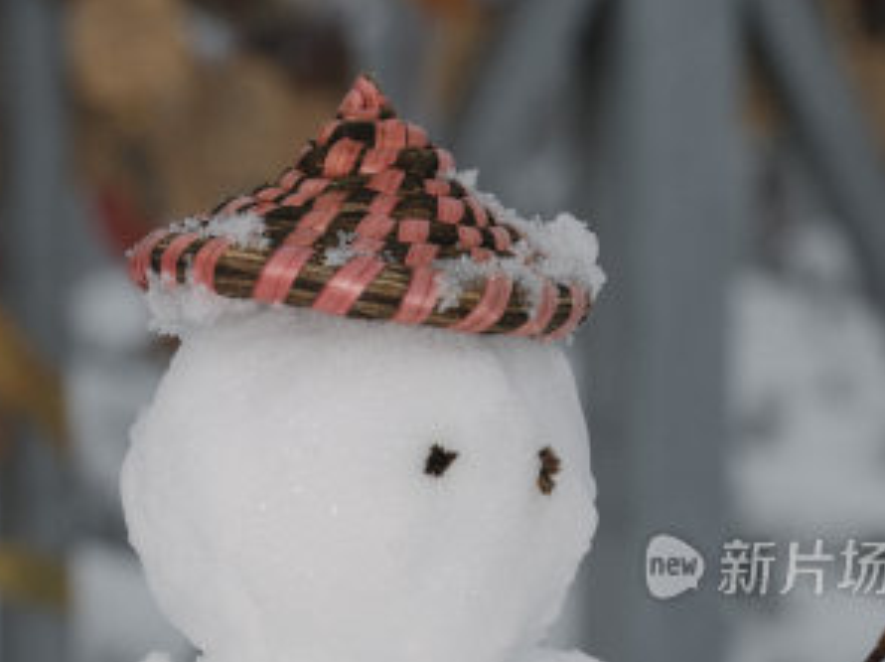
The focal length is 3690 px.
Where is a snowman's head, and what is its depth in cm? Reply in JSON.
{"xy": [362, 490], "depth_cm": 100.5}
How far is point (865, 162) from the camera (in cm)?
226.4
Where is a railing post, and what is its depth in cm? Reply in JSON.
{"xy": [668, 213], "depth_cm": 213.1}
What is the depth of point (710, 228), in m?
2.14
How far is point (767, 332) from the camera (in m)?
2.45
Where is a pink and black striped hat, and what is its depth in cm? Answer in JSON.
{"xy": [379, 240], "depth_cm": 100.7}
